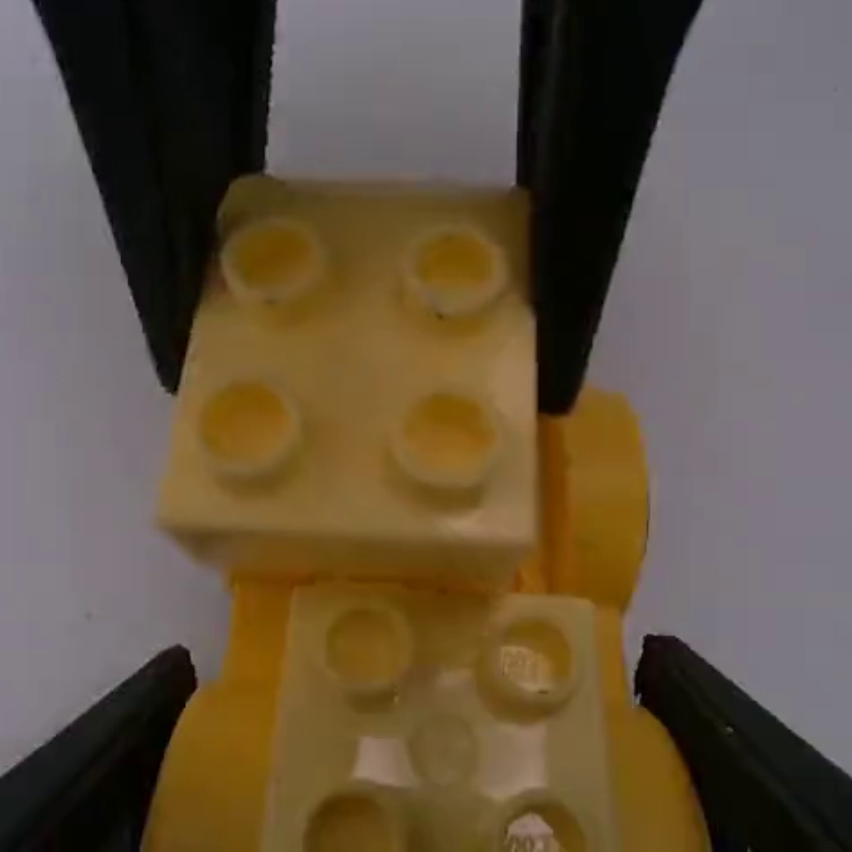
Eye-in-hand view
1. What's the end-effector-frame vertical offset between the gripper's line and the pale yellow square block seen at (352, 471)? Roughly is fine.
Up by 4cm
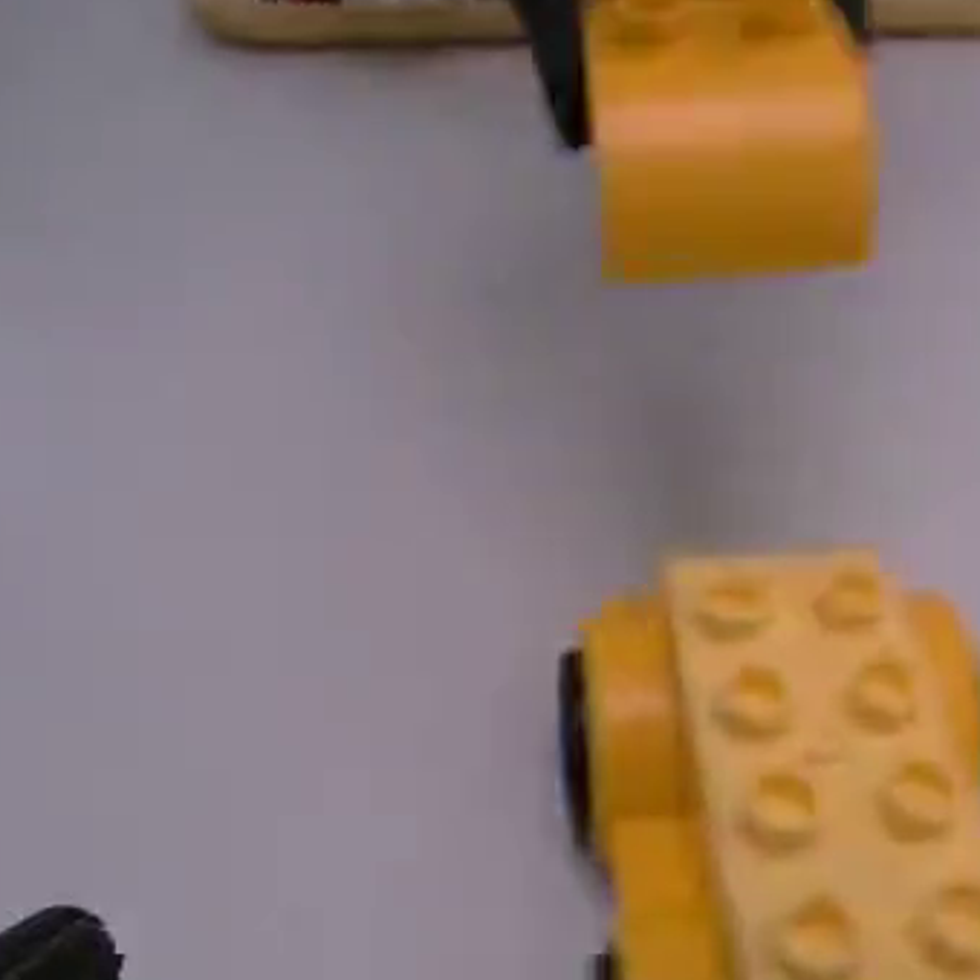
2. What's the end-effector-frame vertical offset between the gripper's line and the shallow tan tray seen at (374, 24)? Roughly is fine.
Up by 7cm
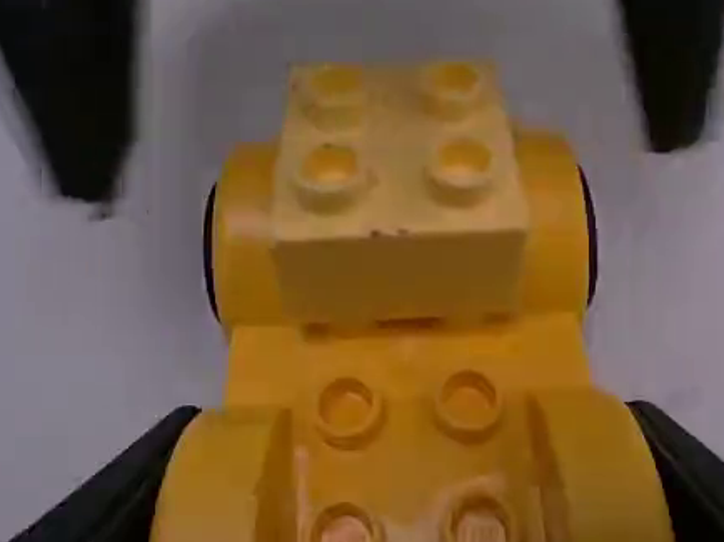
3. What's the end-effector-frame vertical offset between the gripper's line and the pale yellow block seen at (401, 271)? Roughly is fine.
Up by 3cm
